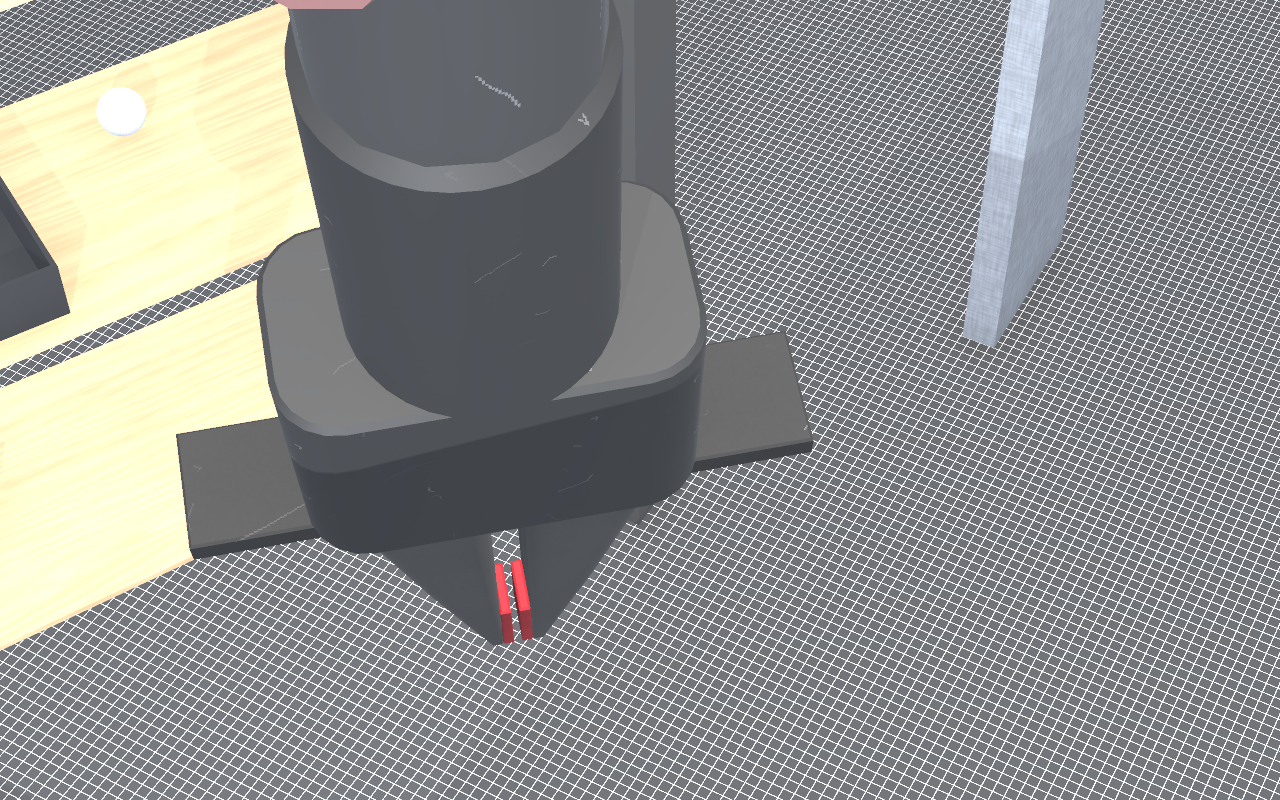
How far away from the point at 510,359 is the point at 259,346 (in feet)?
5.900

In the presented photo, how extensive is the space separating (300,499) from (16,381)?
1.752 metres

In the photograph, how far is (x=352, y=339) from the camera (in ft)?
1.158

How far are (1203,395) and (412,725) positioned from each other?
2.591ft

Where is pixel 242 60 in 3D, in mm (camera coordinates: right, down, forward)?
(-339, -289, 1909)

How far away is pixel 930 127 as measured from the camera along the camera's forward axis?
2.315 metres

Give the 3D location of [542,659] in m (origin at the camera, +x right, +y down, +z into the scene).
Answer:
(-0.081, 0.216, 1.867)

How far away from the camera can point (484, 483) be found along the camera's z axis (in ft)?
1.262

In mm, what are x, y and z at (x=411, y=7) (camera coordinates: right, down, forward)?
(-26, -45, 259)

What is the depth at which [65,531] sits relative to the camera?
1955 mm

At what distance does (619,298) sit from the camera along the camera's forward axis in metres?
0.363

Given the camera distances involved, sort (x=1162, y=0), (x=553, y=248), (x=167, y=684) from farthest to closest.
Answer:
(x=1162, y=0) > (x=167, y=684) > (x=553, y=248)

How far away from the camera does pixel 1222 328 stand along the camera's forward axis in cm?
211.9

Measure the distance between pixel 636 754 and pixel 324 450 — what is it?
1468 mm

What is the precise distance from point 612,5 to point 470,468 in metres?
0.101

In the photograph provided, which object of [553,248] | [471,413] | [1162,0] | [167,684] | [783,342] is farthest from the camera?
[1162,0]

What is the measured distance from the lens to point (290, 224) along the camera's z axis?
1.772 m

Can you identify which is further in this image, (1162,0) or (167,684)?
(1162,0)

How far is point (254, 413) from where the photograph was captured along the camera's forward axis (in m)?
2.047

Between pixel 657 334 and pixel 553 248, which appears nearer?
pixel 553 248

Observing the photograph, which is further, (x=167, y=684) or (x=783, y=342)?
(x=167, y=684)

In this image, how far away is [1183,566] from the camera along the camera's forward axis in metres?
1.929

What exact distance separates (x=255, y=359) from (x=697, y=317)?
5.791 feet
